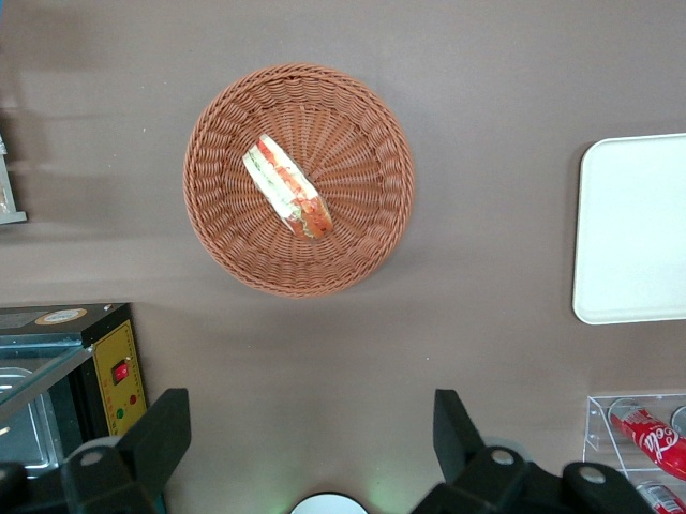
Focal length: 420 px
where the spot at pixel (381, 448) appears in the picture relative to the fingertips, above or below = Below.
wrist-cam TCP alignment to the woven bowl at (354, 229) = Right 3 centimeters and up 3 centimeters.
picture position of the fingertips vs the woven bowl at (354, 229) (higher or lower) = Lower.
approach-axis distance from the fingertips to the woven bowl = 43 centimeters.
